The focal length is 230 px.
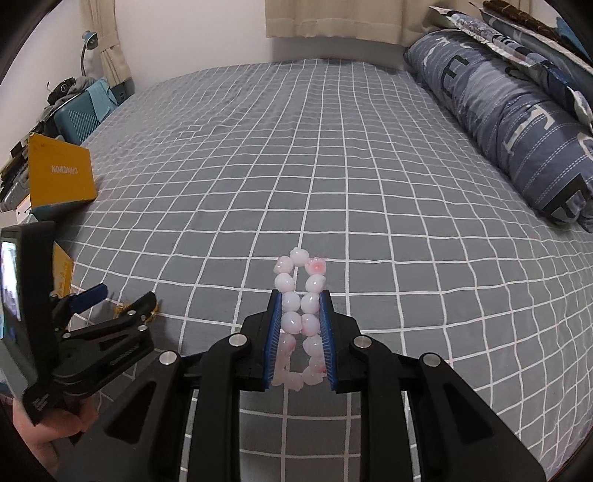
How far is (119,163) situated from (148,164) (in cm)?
14.6

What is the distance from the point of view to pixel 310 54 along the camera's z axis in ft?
2.453

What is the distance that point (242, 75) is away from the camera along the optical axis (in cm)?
72.0

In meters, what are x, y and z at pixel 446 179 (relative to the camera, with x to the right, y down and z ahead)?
(0.246, -0.106, 0.324)

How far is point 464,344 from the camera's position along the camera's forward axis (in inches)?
6.38

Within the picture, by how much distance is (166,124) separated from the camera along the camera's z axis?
53.8 centimetres

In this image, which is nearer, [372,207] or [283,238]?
[283,238]

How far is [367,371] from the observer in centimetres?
6.0

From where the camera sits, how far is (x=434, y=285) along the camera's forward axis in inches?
7.99

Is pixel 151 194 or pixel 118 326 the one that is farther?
pixel 151 194

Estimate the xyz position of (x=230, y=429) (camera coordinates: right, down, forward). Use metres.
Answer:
(-0.017, 0.044, 0.038)

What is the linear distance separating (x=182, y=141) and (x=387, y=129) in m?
0.473

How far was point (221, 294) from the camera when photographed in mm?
204

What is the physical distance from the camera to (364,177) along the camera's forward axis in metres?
0.324

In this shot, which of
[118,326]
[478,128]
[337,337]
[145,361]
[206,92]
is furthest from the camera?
[206,92]

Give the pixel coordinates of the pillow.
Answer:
(512, 111)

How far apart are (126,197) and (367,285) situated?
41.3 centimetres

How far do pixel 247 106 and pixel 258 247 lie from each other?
50.5 cm
